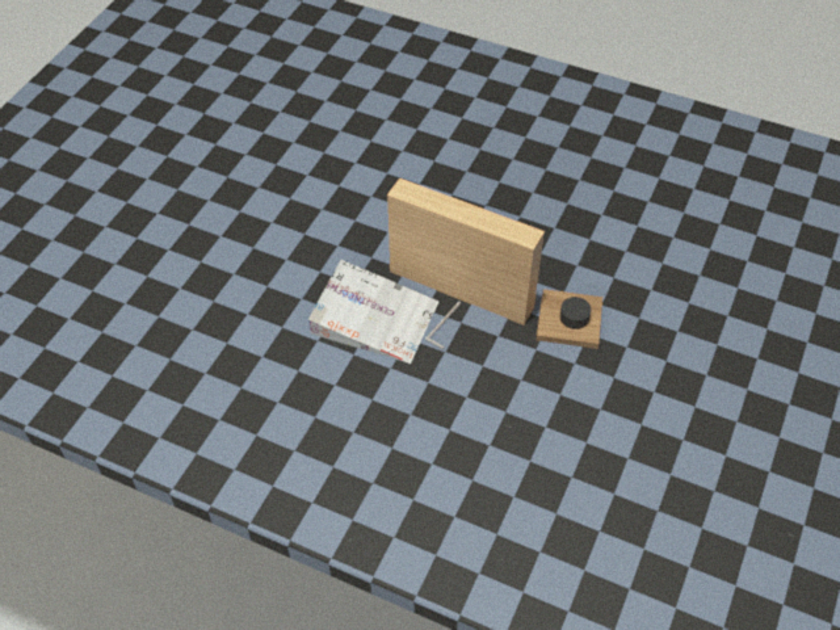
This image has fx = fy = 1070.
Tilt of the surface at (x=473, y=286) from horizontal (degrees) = 90
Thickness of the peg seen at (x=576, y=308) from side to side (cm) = 3.3
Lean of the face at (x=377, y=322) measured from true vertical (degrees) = 78
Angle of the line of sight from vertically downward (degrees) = 38
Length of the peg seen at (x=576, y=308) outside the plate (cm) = 1.6
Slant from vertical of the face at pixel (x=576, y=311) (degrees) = 90
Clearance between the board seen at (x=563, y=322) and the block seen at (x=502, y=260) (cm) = 0.7
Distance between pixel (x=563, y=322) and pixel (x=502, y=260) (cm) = 10.7
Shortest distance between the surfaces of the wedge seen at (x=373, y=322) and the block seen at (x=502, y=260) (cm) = 1.4
